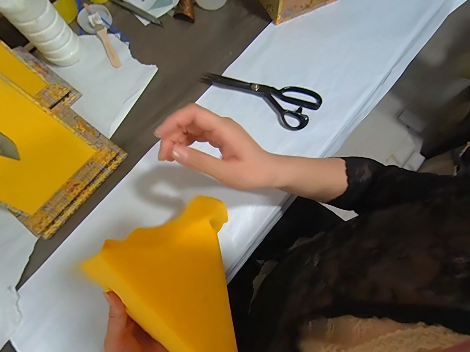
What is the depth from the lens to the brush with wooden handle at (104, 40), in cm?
53.9
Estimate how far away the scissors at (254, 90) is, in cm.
50.5
